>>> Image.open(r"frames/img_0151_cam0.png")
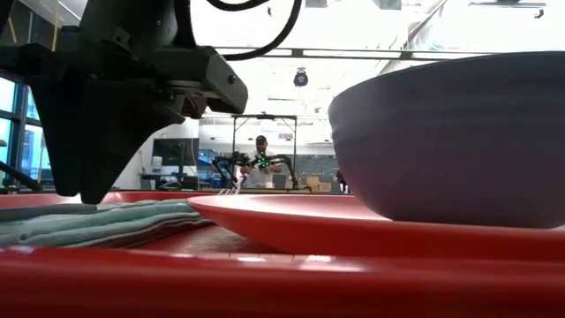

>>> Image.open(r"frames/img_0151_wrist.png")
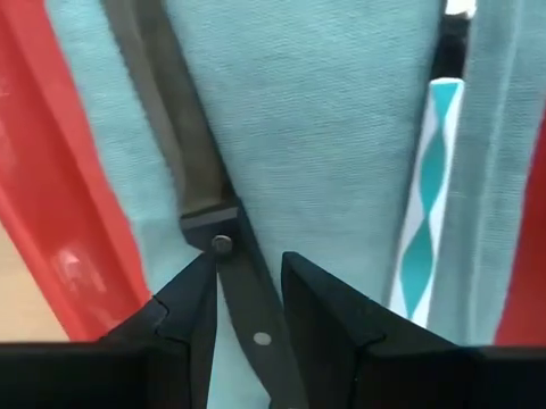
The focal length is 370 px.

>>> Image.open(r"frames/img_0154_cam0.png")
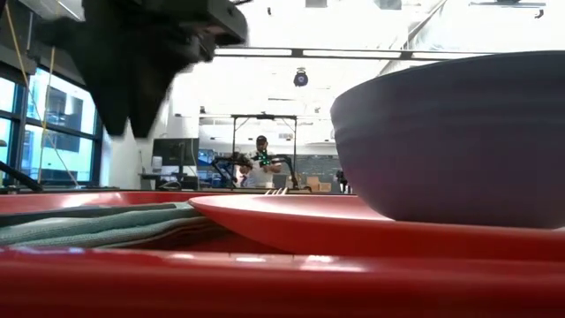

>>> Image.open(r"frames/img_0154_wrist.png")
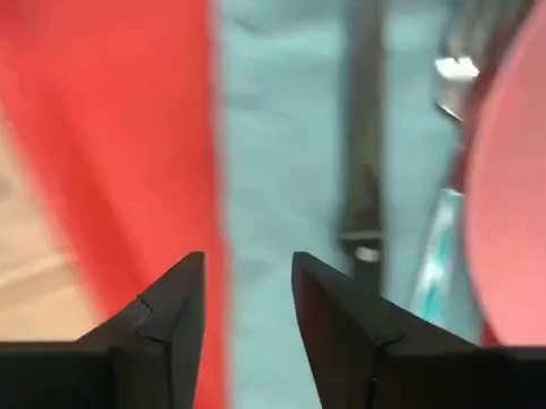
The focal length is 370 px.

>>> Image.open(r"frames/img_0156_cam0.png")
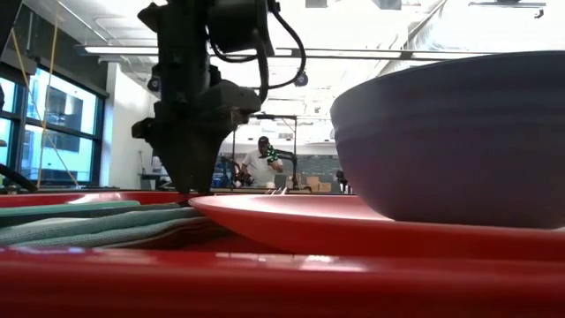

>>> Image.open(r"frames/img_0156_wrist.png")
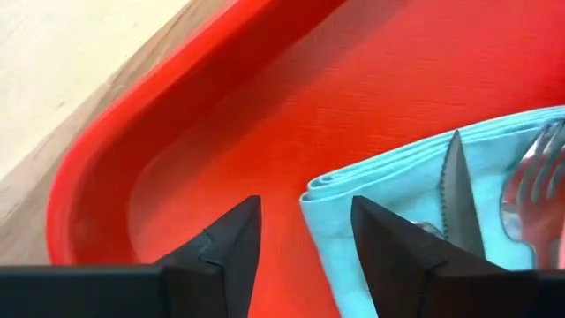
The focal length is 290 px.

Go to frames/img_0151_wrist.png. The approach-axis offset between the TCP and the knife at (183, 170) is 3.1 centimetres.
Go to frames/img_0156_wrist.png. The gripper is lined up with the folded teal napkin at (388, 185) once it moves 3.5 centimetres right and 0.3 centimetres up.
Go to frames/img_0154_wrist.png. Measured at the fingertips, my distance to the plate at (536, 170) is 13.6 centimetres.
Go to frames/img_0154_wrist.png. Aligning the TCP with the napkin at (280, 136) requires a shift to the right.
